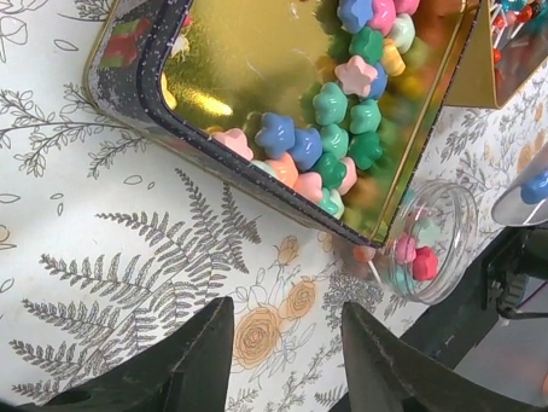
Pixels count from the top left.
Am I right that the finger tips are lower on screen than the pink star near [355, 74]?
yes

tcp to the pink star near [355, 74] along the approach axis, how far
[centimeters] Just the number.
16.8

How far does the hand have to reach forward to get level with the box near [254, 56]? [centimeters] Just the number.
14.5

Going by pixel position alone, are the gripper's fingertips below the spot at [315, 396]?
no

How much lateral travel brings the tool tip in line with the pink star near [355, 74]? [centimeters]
3.7 right

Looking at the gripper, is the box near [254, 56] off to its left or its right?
left

